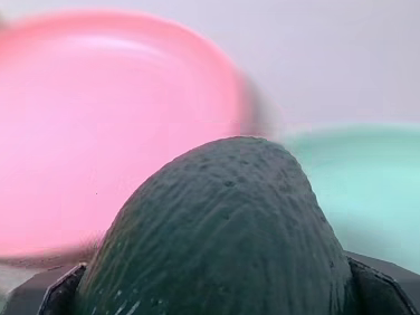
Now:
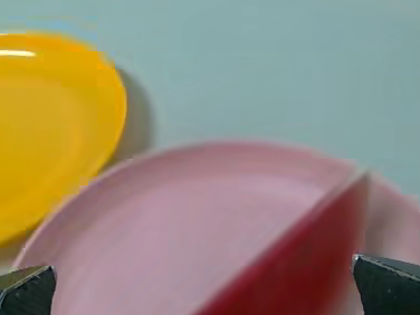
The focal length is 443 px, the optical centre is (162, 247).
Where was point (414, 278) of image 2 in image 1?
on the gripper
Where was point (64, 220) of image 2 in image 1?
out of view
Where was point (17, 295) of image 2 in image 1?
on the gripper
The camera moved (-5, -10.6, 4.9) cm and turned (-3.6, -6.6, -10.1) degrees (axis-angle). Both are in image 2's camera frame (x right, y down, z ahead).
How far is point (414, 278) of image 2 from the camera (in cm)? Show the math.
Same point in image 1: it moves with the camera, so can't triangulate
Estimated depth ~ 8.0 cm
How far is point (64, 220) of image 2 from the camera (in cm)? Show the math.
Same point in image 1: out of view, so can't triangulate
Estimated depth ~ 21.4 cm
